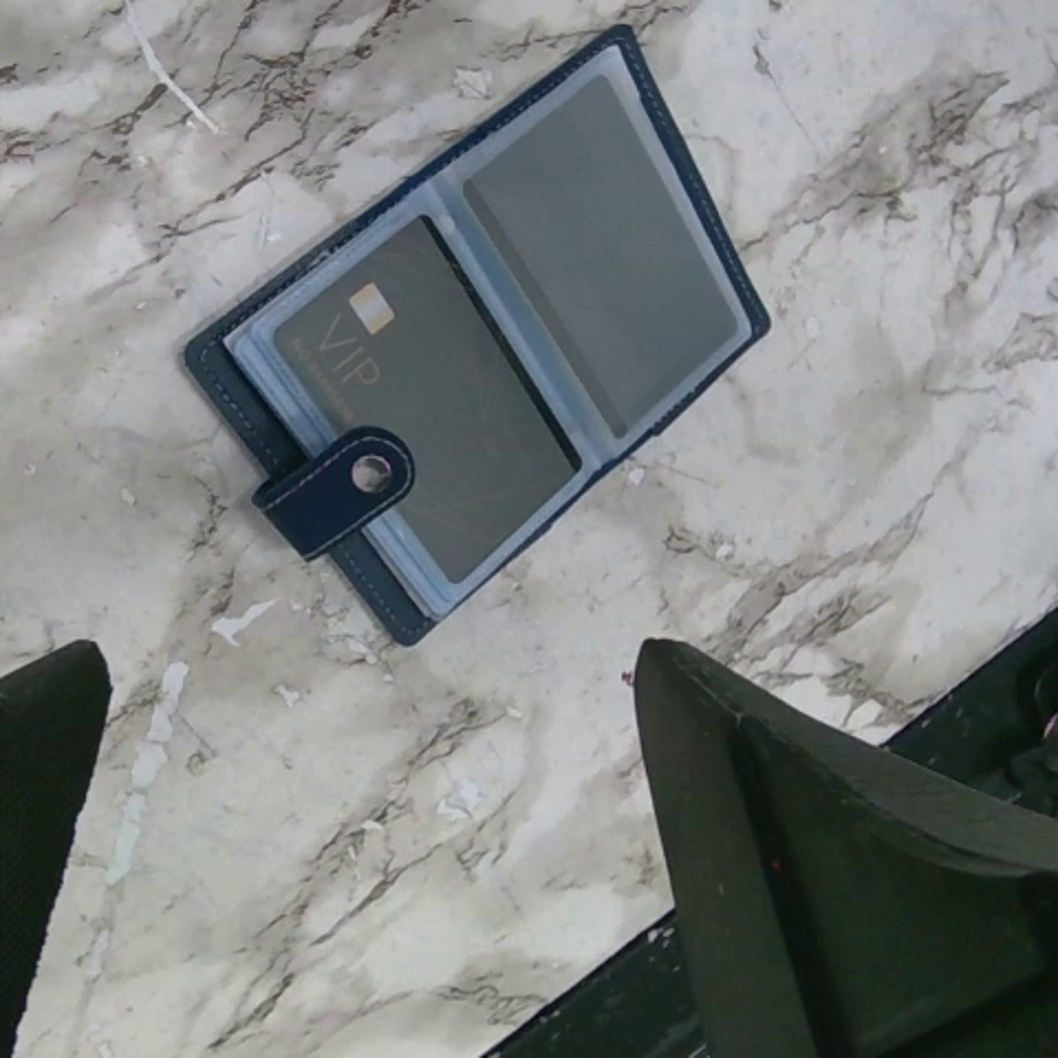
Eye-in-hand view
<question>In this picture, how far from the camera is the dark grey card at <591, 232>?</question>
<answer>0.264 metres</answer>
